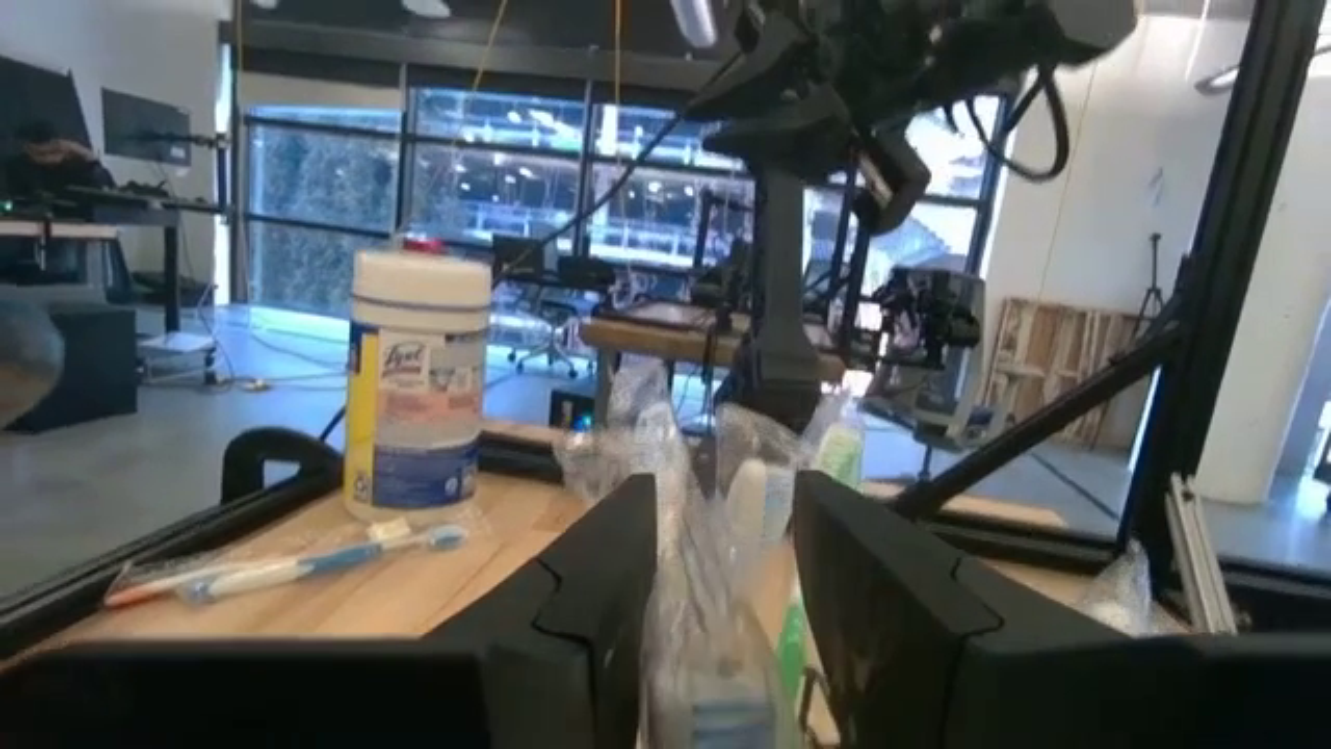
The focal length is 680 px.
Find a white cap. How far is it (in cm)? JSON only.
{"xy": [400, 277], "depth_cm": 49.5}
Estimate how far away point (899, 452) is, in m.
3.40
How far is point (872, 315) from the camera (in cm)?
276.4
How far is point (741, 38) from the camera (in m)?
0.44
